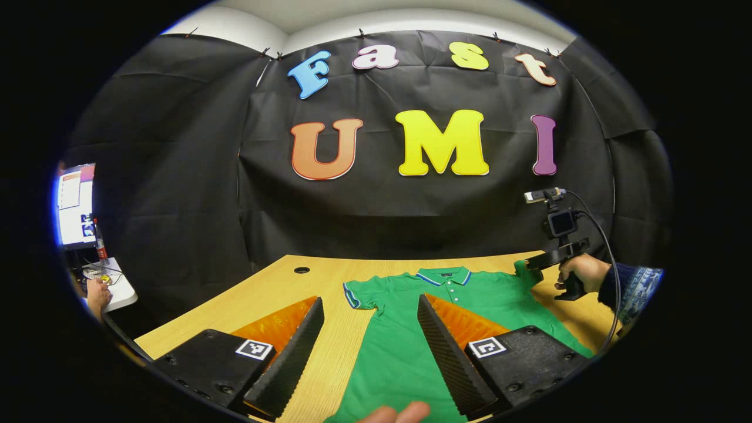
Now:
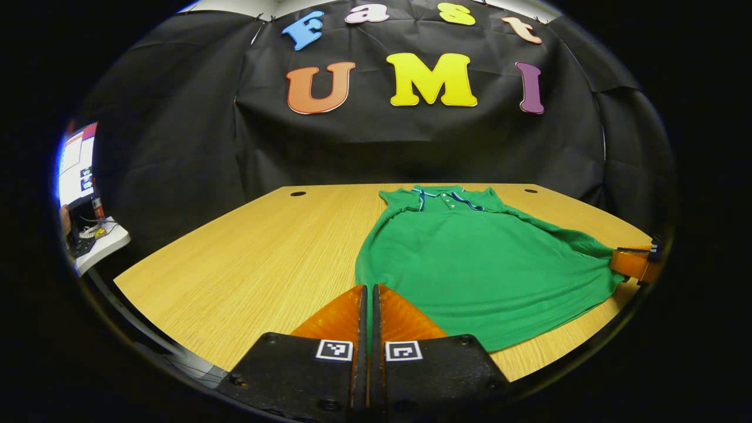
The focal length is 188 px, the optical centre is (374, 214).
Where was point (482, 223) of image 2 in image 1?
hidden
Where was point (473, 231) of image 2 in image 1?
hidden
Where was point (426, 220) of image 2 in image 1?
hidden
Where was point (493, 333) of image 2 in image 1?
out of view
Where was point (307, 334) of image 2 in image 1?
on the gripper
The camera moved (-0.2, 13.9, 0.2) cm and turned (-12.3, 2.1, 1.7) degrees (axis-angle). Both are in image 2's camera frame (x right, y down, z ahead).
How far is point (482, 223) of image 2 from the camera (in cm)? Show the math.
Match in image 1: hidden, so can't triangulate
Estimated depth ≈ 27.0 cm
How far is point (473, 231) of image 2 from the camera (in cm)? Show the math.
Match in image 1: hidden, so can't triangulate
Estimated depth ≈ 25.2 cm
